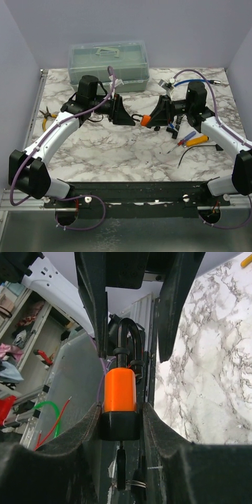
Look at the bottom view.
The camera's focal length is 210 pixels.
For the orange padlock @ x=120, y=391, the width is 0.018 m.
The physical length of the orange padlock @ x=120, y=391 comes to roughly 0.026 m.
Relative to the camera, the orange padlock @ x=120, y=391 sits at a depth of 0.117 m.
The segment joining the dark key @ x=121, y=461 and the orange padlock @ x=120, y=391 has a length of 0.041 m.
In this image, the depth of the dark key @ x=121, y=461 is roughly 0.119 m.
